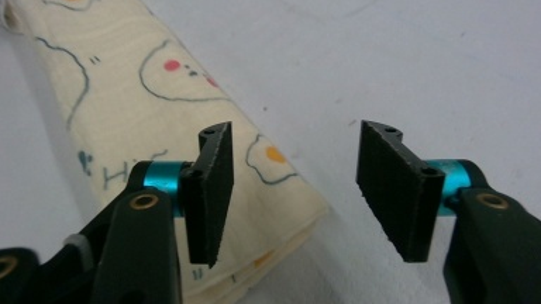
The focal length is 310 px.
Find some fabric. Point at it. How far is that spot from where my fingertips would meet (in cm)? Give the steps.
Where the fingertips would meet: pixel (288, 152), depth: about 11.2 cm
Fabric: pixel (138, 96), depth: about 13.7 cm
Forward = object depth - fingertip depth = 13.7 - 11.2 = 2.5 cm
Right of the fingertips: about -6.5 cm
Down from the fingertips: about -2.4 cm
Total distance = sqrt(forward^2 + right^2 + down^2) = sqrt(2.5^2 + (-6.5)^2 + (-2.4)^2) = 7.4 cm
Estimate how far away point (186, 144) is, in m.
0.114
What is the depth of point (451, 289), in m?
0.067
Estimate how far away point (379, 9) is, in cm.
19.0
